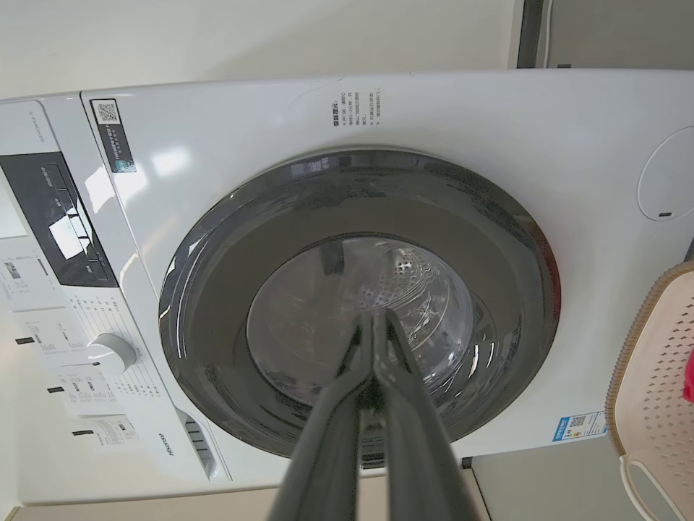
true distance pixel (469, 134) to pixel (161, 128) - 301 millimeters.
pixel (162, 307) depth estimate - 413 millimeters.
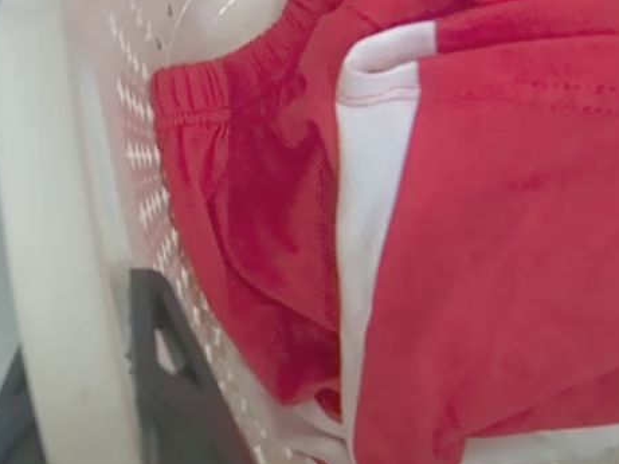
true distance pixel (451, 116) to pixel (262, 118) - 51 millimeters.
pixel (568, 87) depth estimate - 172 millimeters.
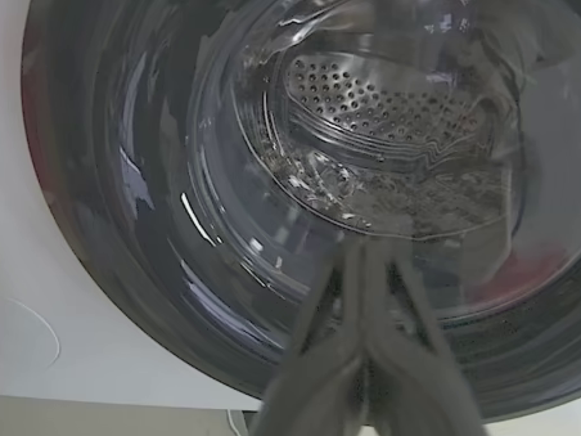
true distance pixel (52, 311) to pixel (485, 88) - 442 millimeters.
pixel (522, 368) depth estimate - 488 millimeters.
